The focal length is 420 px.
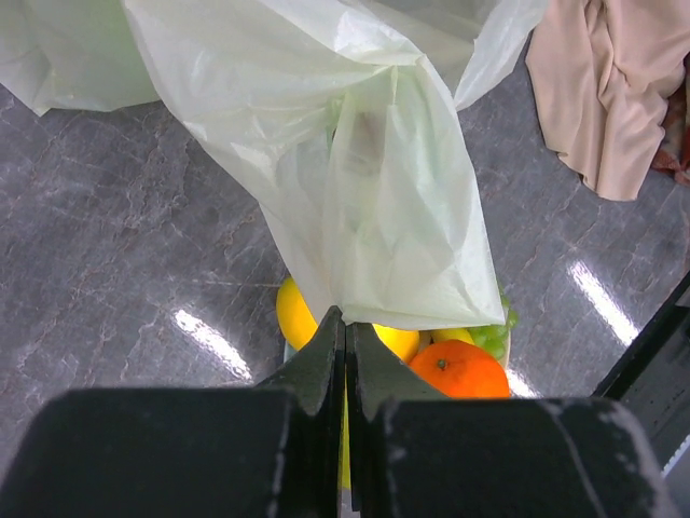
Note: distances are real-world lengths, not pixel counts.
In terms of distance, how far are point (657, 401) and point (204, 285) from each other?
1.650 feet

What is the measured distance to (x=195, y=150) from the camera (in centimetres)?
30.8

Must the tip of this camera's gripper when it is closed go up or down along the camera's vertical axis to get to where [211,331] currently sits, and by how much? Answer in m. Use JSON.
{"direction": "down", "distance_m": 0.037}

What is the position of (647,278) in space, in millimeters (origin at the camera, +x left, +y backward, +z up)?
(-320, -452, -20)

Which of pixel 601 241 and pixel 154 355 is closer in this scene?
pixel 154 355

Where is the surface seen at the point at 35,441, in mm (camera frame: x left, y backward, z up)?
(24, -31, -14)

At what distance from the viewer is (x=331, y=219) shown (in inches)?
5.78

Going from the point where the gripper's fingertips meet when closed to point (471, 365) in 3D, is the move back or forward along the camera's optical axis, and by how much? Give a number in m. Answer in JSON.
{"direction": "forward", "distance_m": 0.146}

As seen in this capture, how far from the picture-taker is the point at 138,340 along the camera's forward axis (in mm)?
311

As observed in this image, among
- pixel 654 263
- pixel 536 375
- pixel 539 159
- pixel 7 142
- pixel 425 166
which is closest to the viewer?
pixel 425 166

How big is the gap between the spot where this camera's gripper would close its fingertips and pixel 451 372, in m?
0.169

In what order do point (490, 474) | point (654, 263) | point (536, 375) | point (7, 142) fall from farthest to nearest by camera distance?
point (654, 263) > point (536, 375) > point (7, 142) > point (490, 474)

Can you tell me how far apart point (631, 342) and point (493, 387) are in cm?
26.4

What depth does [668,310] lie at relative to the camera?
0.471 m

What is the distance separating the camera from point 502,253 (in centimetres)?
39.4

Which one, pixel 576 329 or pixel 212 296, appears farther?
pixel 576 329

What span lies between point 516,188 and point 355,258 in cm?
30.4

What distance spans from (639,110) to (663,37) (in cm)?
6.4

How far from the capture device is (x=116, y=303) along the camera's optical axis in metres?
0.304

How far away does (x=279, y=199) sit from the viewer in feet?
0.522

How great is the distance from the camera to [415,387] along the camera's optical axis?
8.1 cm

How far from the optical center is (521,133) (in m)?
0.386

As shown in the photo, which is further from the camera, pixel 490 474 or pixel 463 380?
pixel 463 380

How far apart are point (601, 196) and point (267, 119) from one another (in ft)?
1.266

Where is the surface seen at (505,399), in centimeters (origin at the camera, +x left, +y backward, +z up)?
(-1.2, -3.4, -1.1)

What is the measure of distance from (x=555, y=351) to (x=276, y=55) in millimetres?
403

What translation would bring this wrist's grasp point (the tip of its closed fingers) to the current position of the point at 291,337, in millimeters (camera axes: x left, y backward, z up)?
(40, -150, -36)
